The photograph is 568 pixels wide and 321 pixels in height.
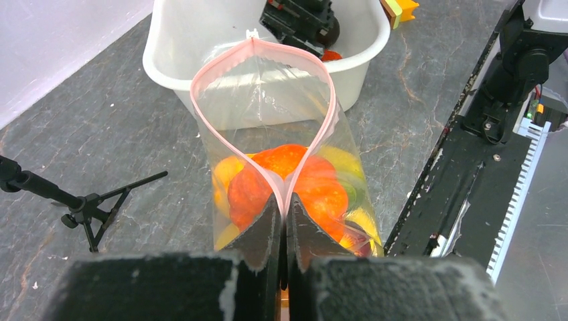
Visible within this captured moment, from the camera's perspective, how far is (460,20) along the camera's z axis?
1.948 feet

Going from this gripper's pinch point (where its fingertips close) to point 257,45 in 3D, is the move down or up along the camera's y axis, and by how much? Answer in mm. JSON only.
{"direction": "up", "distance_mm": 104}

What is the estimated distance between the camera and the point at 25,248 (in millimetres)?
432

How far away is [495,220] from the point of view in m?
0.391

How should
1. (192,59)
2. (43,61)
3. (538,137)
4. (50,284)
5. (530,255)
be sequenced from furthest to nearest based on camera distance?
1. (43,61)
2. (192,59)
3. (538,137)
4. (50,284)
5. (530,255)

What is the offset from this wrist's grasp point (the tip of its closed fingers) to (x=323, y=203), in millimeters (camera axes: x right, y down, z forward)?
(22, 6, 18)

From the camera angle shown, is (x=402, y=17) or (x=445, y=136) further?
(x=402, y=17)

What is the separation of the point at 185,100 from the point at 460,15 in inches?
23.05

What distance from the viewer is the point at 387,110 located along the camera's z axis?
49.8 cm

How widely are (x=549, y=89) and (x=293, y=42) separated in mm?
453

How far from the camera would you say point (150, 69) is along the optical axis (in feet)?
1.259

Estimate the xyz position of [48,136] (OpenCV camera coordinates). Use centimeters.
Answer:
(-44.7, -4.6, 53.3)

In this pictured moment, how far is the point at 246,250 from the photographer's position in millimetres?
77

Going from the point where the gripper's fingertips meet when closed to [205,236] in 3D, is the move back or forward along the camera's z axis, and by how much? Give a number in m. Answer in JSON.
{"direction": "forward", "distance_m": 0.269}

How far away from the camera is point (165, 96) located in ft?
1.823

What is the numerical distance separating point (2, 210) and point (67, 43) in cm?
35.8

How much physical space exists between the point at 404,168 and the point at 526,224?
17.1cm

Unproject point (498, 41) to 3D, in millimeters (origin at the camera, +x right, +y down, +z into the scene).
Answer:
(405, -232, 555)

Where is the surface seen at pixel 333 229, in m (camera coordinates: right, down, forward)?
(0.026, 0.040, 0.171)

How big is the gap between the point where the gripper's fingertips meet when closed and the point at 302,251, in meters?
0.074

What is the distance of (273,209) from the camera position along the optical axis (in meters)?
0.114

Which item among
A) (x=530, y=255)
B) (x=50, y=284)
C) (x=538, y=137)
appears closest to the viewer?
(x=530, y=255)

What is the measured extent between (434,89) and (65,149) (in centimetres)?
67.0

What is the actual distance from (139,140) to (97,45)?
0.309m

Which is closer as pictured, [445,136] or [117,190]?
[117,190]

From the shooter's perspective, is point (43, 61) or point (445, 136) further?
point (43, 61)

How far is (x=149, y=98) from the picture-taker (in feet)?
1.826
